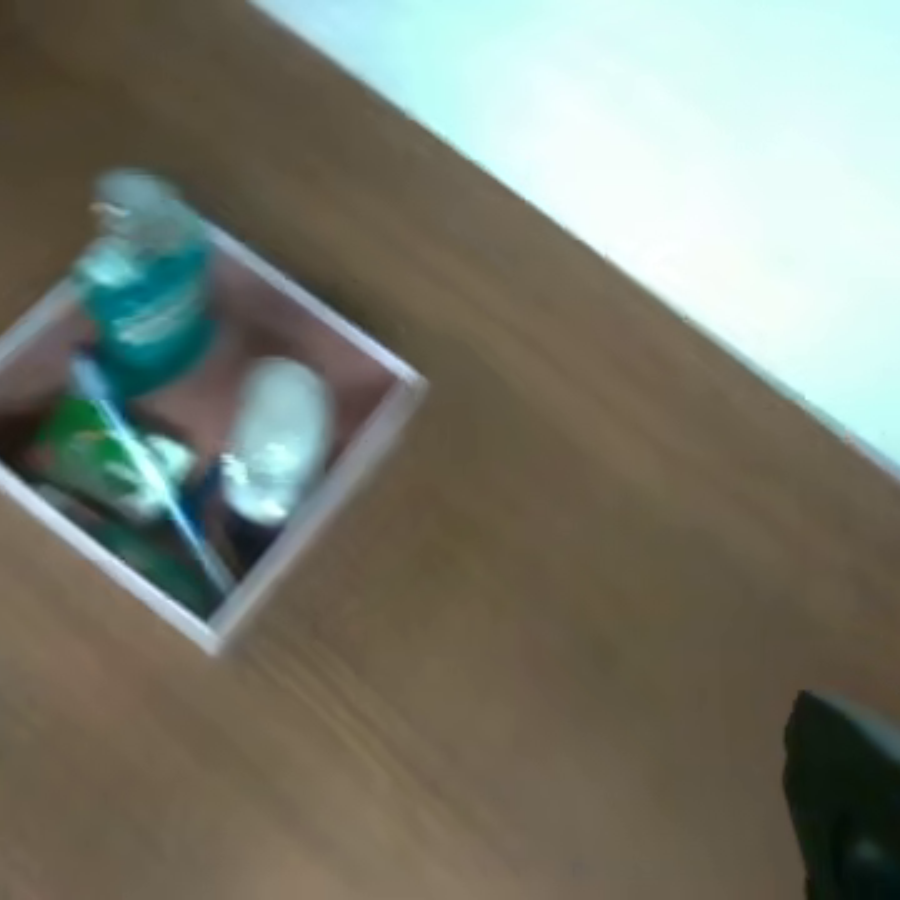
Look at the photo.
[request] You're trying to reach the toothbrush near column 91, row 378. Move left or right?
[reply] left
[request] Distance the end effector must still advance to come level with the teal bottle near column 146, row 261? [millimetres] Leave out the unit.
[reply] 377
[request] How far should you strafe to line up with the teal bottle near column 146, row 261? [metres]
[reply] 0.119 to the left
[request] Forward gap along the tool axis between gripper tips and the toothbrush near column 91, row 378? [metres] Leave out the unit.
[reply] 0.399
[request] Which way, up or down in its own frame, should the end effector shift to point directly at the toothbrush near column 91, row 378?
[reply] down
